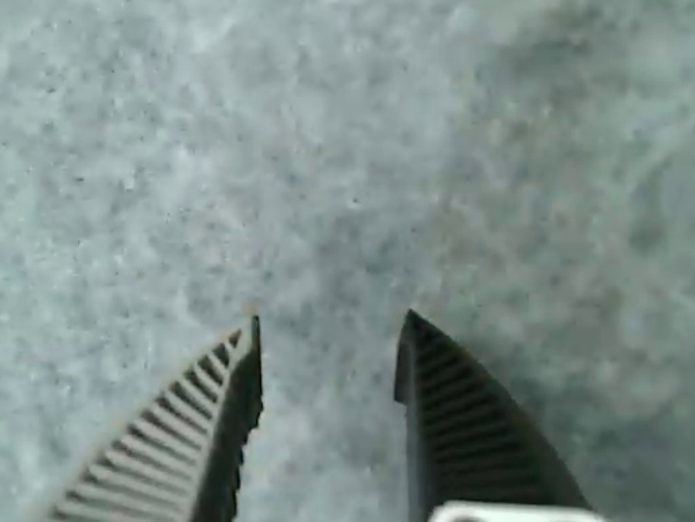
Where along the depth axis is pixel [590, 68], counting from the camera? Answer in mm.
About 128 mm.

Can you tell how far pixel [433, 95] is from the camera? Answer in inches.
About 5.2 in.

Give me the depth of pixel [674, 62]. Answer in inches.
About 5.0 in.

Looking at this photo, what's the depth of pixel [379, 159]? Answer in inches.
About 5.2 in.

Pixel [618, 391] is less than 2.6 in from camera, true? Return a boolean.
False

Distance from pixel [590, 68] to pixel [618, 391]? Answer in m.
About 0.068 m.

